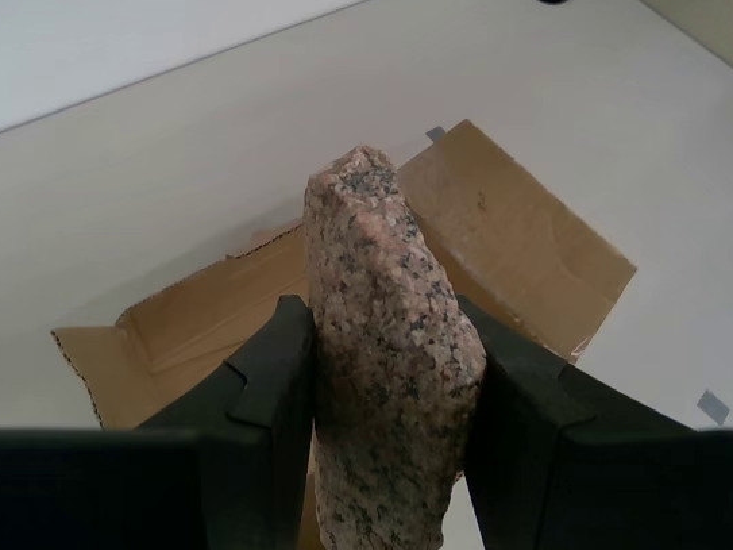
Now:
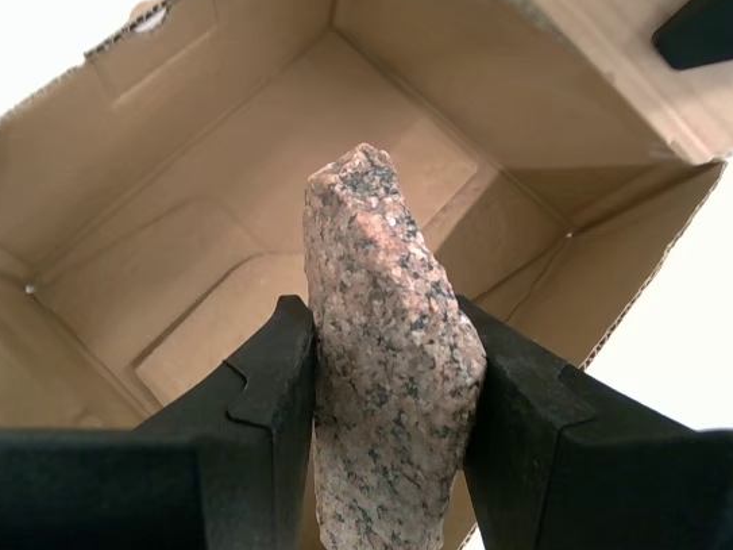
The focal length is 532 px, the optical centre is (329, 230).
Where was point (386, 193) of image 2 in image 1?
moved
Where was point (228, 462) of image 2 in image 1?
on the gripper
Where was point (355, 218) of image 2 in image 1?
moved
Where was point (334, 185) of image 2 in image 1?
moved
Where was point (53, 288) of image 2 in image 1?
[160, 376]
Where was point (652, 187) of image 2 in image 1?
hidden
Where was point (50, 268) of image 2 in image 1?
[161, 363]
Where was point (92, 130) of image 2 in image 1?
[214, 289]
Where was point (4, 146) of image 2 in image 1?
[175, 294]
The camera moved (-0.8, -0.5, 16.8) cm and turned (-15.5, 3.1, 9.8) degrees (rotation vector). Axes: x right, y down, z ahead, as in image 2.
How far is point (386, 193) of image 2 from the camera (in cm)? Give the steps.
Same point in image 1: it moved, so can't triangulate
Estimated depth: about 9.2 cm
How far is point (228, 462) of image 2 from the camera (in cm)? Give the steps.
Same point in image 1: it moves with the camera, so can't triangulate
Estimated depth: about 4.4 cm
